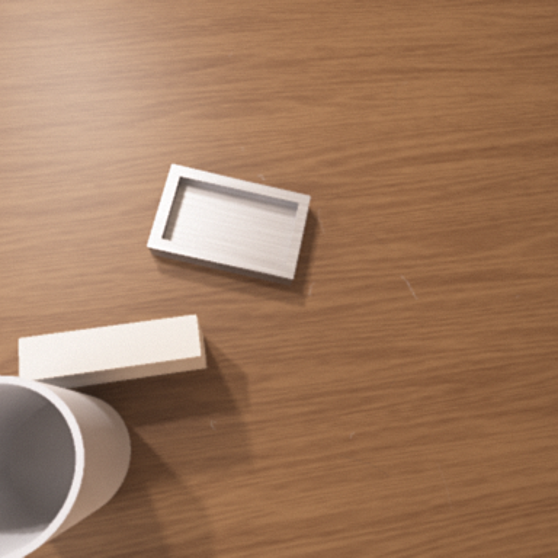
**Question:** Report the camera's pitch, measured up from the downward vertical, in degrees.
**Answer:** 17

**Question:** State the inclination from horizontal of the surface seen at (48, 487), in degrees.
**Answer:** 0

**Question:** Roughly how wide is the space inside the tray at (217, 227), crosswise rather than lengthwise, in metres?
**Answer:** 0.044

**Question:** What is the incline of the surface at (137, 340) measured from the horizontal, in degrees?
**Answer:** 0

